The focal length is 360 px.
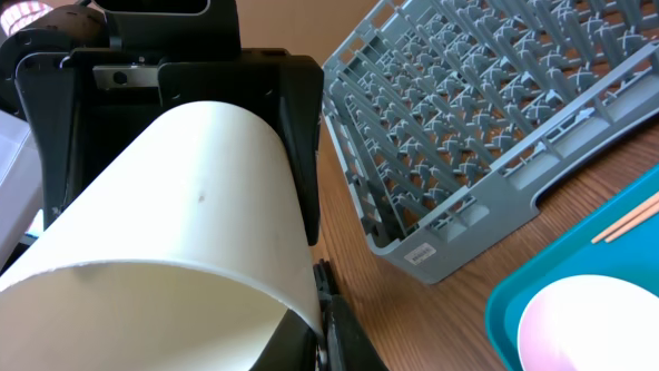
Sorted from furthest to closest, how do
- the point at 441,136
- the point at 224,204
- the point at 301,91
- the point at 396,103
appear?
1. the point at 396,103
2. the point at 441,136
3. the point at 301,91
4. the point at 224,204

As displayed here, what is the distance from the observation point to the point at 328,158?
0.786 meters

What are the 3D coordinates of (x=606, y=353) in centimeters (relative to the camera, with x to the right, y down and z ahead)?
(23.5, 14.3, 31.3)

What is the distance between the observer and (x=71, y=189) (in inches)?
4.27

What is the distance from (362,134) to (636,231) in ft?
1.370

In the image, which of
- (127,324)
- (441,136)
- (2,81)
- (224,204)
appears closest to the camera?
(224,204)

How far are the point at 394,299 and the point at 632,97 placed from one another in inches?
13.73

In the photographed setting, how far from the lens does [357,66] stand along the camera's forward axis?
30.05 inches

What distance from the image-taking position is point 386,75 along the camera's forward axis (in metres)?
0.702

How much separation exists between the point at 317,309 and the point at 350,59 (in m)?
0.755

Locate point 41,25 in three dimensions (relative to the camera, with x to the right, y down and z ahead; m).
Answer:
(-0.161, -0.090, 0.194)

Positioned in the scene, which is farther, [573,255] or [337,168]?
[337,168]

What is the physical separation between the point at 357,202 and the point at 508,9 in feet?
1.241

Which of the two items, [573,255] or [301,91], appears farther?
[573,255]

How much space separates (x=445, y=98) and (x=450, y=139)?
0.102 m

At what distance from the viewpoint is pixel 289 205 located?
10.4cm

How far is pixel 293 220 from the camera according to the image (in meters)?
0.099

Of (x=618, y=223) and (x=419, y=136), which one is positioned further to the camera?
(x=419, y=136)

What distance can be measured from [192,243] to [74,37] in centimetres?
19.4

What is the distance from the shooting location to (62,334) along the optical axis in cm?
8.9

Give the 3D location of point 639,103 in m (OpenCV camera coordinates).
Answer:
(0.285, -0.076, 0.336)

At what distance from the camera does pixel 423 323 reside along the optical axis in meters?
0.461

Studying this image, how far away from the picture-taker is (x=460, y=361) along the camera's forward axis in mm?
408
